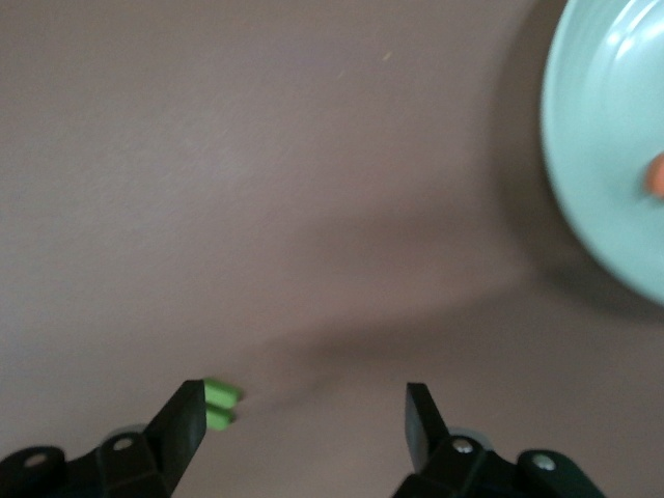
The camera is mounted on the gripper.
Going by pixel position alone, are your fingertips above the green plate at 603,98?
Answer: No.
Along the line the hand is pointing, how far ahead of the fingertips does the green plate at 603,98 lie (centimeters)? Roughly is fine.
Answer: 4 cm forward.
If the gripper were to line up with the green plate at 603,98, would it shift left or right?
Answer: I'd say right.
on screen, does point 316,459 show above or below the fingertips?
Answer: In the image, point 316,459 is below the fingertips.
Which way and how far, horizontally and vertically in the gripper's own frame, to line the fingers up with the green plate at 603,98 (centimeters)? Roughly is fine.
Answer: Shift 14 cm right and 13 cm up.
